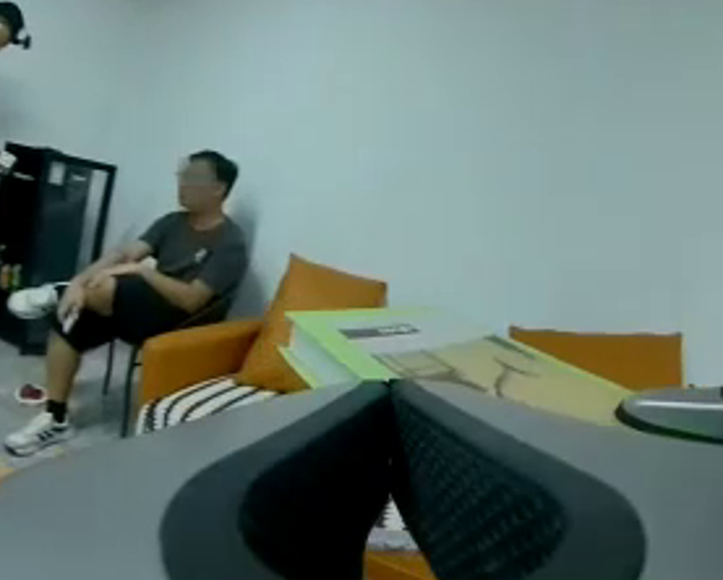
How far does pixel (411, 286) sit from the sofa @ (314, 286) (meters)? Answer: 0.375
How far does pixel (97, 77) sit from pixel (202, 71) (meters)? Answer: 0.999
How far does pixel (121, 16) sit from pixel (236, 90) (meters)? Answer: 1.445
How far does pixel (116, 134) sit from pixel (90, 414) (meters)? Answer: 1.941
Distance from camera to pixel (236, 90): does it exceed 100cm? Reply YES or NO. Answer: YES
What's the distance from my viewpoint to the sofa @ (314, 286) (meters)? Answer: 1.556
